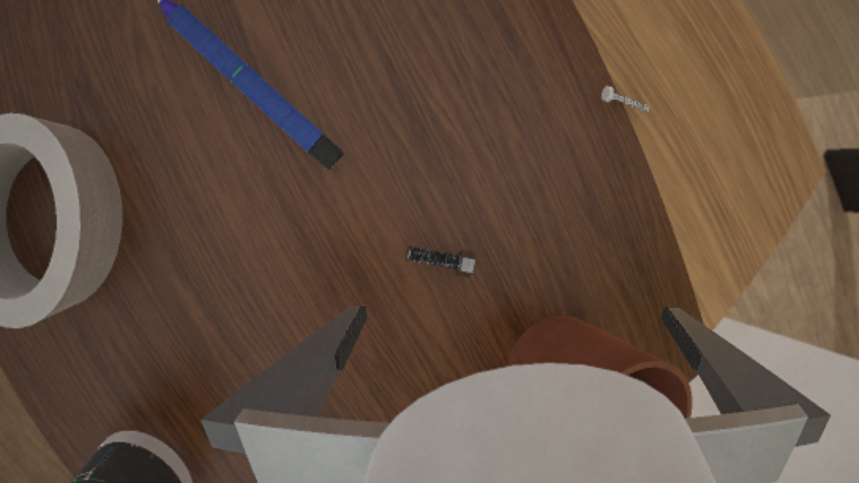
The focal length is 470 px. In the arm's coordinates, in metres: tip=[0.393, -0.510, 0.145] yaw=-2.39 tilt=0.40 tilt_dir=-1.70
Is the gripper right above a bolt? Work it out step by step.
Bolt: pixel (444, 259)
Spot straight below the gripper: (448, 270)
Offset right in the picture ≈ -0.004 m
Offset up in the picture ≈ 0.007 m
Picture right, in the arm's axes = (cos(yaw), sin(yaw)) = (cos(-2.39), sin(-2.39)) = (-0.731, -0.683)
Picture up, in the arm's axes = (-sin(yaw), cos(yaw)) = (0.683, -0.731)
Move = offset right × picture right + offset up × picture up = -0.004 × (-0.731, -0.683) + 0.007 × (0.683, -0.731) = (0.008, -0.002) m
Target = tip + move = (0.393, -0.510) + (0.008, -0.002) = (0.401, -0.512) m
Length of the move = √(0.008² + (-0.002)²) = 0.008 m
Lined up (within 0.02 m)? 0.008 < 0.02, so yes
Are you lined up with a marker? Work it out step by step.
Marker: pixel (251, 84)
Spot straight below the gripper: (448, 270)
Offset right in the picture ≈ -0.106 m
Offset up in the picture ≈ 0.099 m
Picture right, in the arm's axes = (cos(yaw), sin(yaw)) = (cos(-2.39), sin(-2.39)) = (-0.731, -0.683)
Picture up, in the arm's axes = (-sin(yaw), cos(yaw)) = (0.683, -0.731)
Move = offset right × picture right + offset up × picture up = -0.106 × (-0.731, -0.683) + 0.099 × (0.683, -0.731) = (0.145, 0.000) m
Target = tip + move = (0.393, -0.510) + (0.145, 0.000) = (0.538, -0.510) m
Length of the move = √(0.145² + 0.000²) = 0.145 m
Lined up (within 0.02 m)? 0.145 ≥ 0.02, so no
